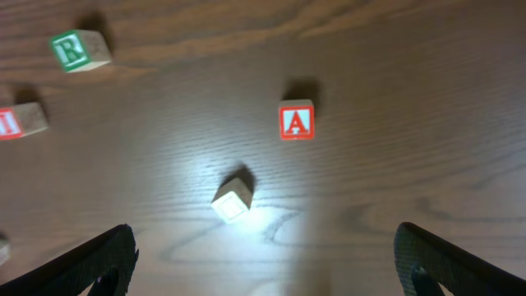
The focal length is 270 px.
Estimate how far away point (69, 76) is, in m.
0.273
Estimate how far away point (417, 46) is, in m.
0.231
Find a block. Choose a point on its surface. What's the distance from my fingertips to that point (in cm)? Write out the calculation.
Where the fingertips would meet: pixel (260, 244), depth ≈ 9.5 cm
Block: pixel (79, 46), depth ≈ 23.0 cm
Ahead = object depth − fingertip depth = 23.0 − 9.5 = 13.5 cm
Right of the fingertips ≈ -15.8 cm
Down from the fingertips ≈ -12.2 cm
Straight-line distance = √(ahead² + right² + down²) = √(13.5² + (-15.8)² + (-12.2)²) = 24.1 cm
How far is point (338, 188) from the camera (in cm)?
28.6
